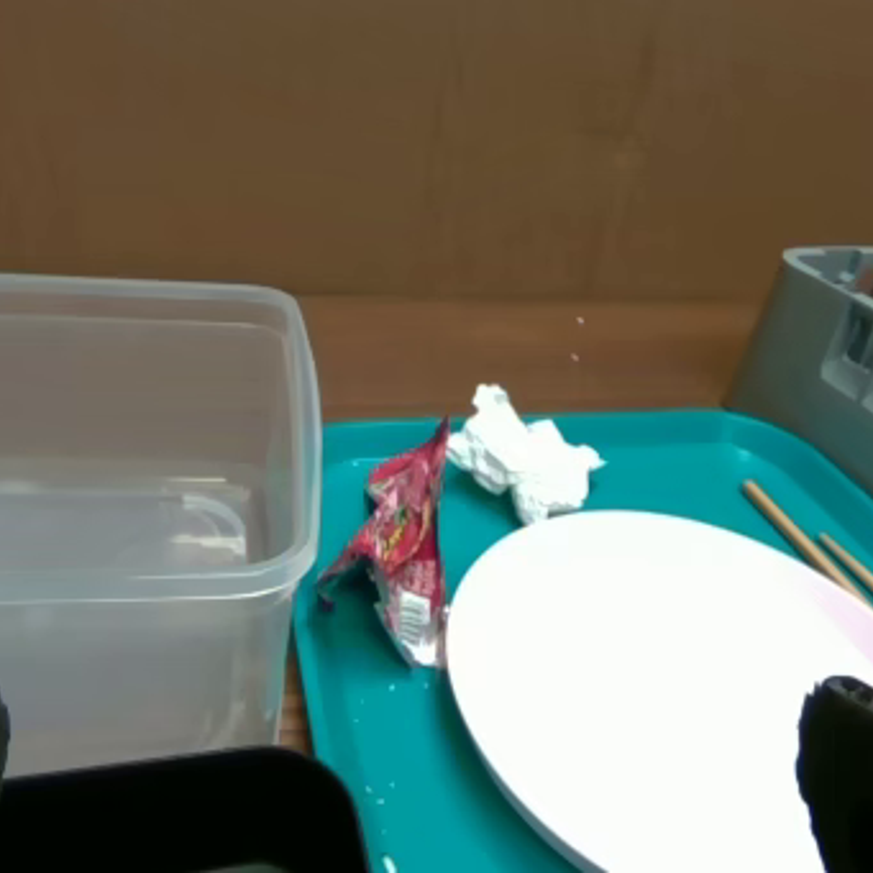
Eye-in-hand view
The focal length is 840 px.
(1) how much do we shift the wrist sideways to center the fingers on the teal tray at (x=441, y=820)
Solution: From here, 0.4 in to the right.
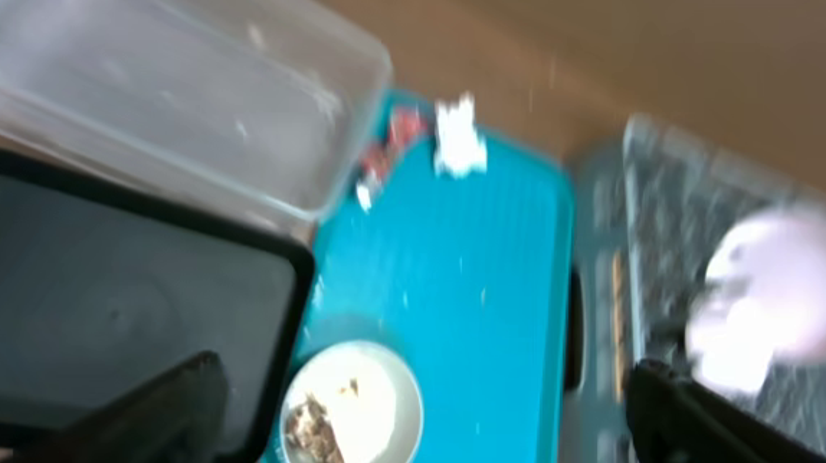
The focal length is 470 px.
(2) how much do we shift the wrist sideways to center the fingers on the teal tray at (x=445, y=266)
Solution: From here, 0.7 in to the right.
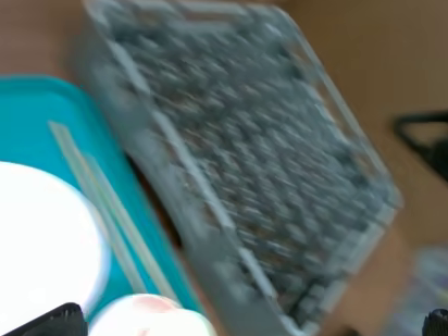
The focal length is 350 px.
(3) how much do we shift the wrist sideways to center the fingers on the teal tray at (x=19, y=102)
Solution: From here, 10.8 in to the left.
